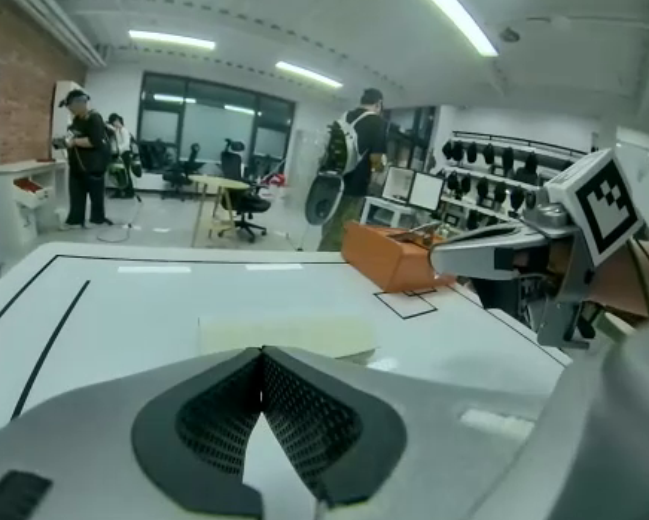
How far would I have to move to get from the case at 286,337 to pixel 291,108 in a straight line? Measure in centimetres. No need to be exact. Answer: approx. 549 centimetres
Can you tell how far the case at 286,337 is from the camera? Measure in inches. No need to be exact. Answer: approx. 8 inches
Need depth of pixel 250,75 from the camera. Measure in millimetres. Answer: approx. 3585 millimetres
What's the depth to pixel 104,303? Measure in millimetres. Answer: approx. 165 millimetres
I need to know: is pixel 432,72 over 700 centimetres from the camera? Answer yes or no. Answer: no
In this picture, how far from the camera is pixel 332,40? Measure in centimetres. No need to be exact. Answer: approx. 238 centimetres
